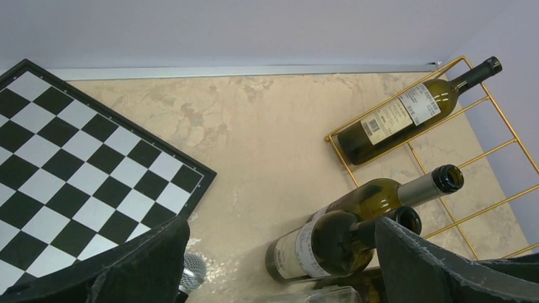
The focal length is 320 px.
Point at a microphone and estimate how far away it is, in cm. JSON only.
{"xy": [194, 270], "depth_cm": 41.3}
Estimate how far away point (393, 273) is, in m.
0.125
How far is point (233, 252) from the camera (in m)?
0.487
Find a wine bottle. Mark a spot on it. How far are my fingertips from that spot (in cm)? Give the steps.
Where the fingertips would meet: pixel (281, 222), depth: about 14.8 cm
Wine bottle: pixel (425, 104), depth: about 53.1 cm
Ahead = object depth - fingertip depth = 53.1 - 14.8 = 38.3 cm
Right of the fingertips: about 22.1 cm
Down from the fingertips: about -13.4 cm
Total distance = sqrt(ahead^2 + right^2 + down^2) = sqrt(38.3^2 + 22.1^2 + (-13.4)^2) = 46.2 cm
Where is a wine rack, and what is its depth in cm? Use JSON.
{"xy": [342, 159], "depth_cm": 61.4}
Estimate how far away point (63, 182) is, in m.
0.413
